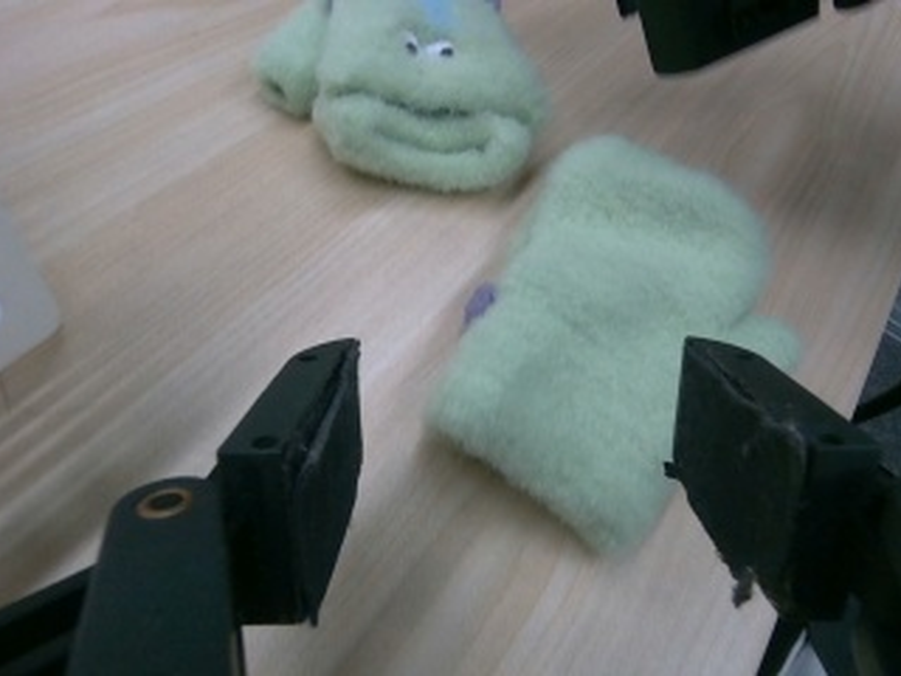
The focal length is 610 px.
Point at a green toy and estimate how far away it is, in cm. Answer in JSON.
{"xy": [409, 74], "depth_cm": 17.3}
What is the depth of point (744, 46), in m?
0.159
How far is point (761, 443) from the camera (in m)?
0.076
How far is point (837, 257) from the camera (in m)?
0.211
